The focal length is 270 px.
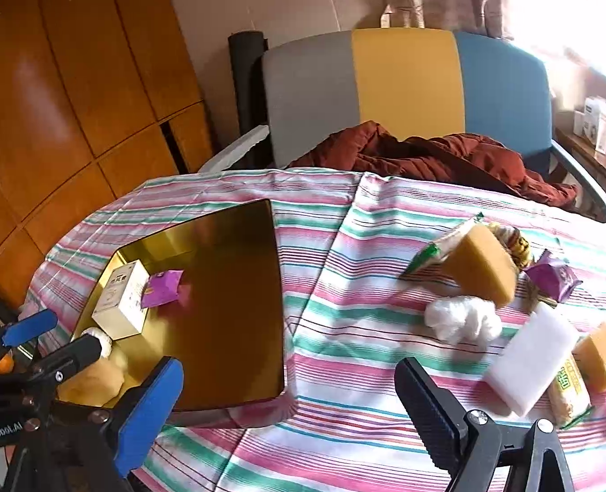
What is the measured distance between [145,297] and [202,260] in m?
0.093

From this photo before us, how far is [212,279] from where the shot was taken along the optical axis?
322 mm

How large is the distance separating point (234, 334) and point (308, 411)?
108 millimetres

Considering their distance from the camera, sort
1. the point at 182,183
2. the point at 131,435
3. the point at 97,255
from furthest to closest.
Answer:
the point at 182,183, the point at 97,255, the point at 131,435

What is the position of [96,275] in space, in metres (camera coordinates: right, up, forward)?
(-0.362, -0.042, 0.379)

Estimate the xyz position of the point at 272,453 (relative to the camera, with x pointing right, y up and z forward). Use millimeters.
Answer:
(-22, -161, 168)

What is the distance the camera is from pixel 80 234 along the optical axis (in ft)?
1.710

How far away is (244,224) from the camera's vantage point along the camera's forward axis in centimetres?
36.6

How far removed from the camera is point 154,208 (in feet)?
1.685

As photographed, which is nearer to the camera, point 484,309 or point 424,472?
point 424,472

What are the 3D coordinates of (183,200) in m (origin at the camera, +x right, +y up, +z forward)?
(-0.241, 0.098, 0.514)

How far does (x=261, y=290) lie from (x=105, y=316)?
0.190m

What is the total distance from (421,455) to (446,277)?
0.606ft

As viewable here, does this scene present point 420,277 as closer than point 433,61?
Yes

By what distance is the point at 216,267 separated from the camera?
33.8 cm

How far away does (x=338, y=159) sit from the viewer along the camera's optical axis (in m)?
0.561

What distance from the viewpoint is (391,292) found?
26.7cm

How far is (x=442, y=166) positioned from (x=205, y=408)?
1.815 ft

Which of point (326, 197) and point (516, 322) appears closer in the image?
point (516, 322)

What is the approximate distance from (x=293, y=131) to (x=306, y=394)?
2.817 ft

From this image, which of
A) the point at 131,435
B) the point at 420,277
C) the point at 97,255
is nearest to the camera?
the point at 131,435

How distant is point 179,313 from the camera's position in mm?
283

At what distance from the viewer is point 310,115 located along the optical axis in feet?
2.829
